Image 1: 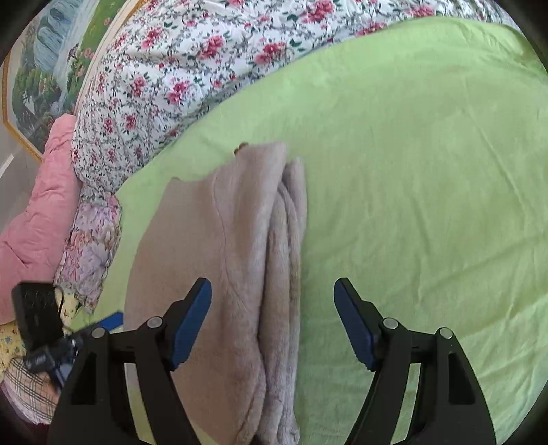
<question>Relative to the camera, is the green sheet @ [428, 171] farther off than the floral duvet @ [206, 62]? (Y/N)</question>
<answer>N</answer>
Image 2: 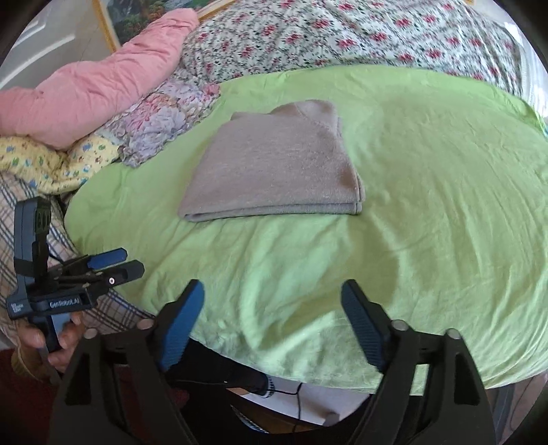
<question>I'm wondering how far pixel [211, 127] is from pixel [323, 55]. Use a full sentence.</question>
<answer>The real-world distance between pixel [323, 55] and pixel [211, 127] is approximately 43.1 centimeters.</answer>
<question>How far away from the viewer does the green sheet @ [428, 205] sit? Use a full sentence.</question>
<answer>The distance from the camera to the green sheet @ [428, 205] is 18.5 centimeters.</answer>
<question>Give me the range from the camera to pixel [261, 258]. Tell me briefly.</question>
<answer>The depth of pixel [261, 258] is 21.8 centimeters.</answer>
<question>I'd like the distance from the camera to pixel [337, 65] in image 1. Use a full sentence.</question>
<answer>Pixel [337, 65] in image 1 appears at a camera distance of 23.1 centimeters.</answer>
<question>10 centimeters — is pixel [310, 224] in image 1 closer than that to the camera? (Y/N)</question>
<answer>N</answer>
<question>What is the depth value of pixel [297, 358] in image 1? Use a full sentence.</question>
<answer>Pixel [297, 358] in image 1 appears at a camera distance of 12.0 centimeters.</answer>
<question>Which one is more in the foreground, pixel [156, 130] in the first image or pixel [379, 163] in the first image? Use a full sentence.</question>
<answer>Between pixel [156, 130] in the first image and pixel [379, 163] in the first image, the lens is nearest to pixel [379, 163] in the first image.</answer>
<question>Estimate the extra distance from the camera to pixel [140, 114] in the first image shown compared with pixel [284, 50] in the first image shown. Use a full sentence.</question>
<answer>Compared with pixel [284, 50] in the first image shown, pixel [140, 114] in the first image shown is farther from the lens by 11.7 centimeters.</answer>
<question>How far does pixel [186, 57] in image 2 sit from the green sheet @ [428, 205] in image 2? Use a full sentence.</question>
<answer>The green sheet @ [428, 205] in image 2 and pixel [186, 57] in image 2 are 95.2 centimeters apart.</answer>
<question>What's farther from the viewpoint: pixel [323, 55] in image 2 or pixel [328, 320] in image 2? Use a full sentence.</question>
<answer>Of pixel [323, 55] in image 2 and pixel [328, 320] in image 2, the one sitting further away is pixel [323, 55] in image 2.</answer>
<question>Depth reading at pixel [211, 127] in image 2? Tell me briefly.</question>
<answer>Pixel [211, 127] in image 2 sits 60.2 centimeters from the camera.</answer>
